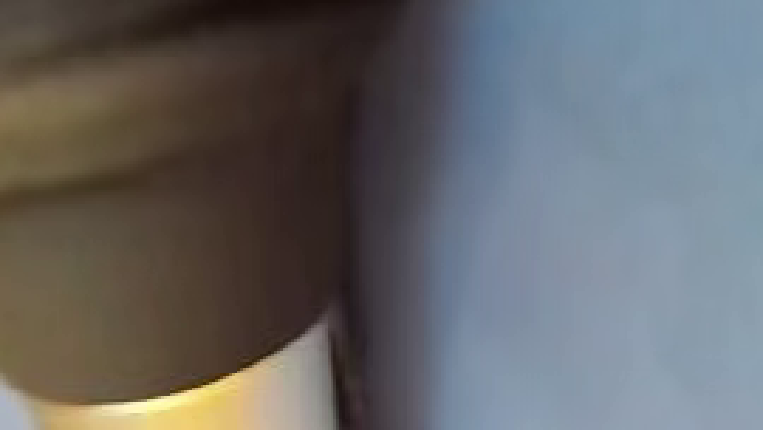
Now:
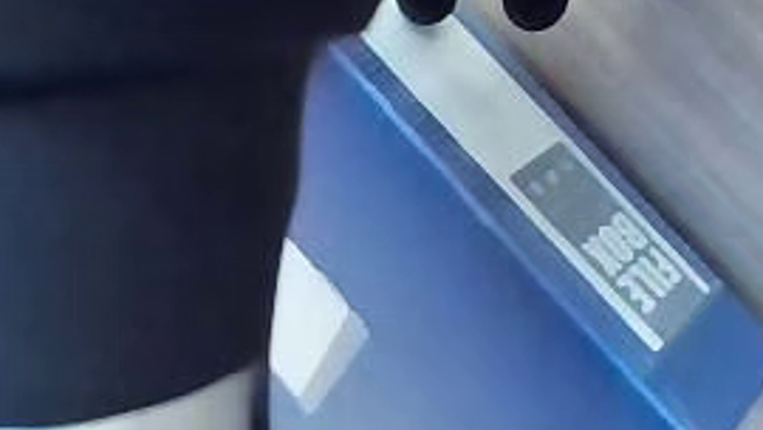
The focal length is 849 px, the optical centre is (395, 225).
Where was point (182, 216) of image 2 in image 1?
on the gripper
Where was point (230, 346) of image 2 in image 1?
on the gripper
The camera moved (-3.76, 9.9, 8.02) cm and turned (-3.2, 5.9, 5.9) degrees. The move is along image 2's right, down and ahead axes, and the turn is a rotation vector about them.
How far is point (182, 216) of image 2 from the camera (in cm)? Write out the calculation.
In image 1: it moves with the camera, so can't triangulate
Depth by eye ≈ 5.1 cm
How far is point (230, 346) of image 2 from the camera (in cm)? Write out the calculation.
In image 1: it moves with the camera, so can't triangulate
Depth by eye ≈ 5.6 cm
